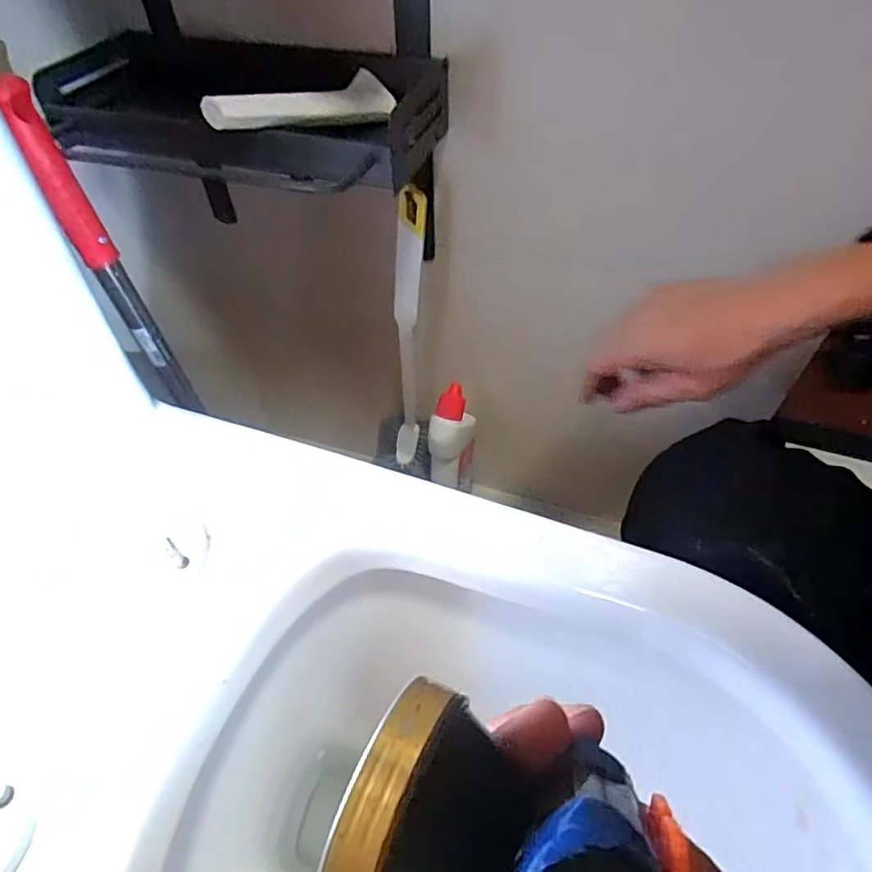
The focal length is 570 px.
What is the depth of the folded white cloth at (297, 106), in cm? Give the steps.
Endpoints: (202, 115), (392, 94)
Actual size: about 14.2 cm
Apparent size = sqrt((392 - 202)^2 + (115 - 94)^2) = 191 px
Depth = focal length * actual size / apparent size = 570 * 14.2 / 191 = 42.4 cm
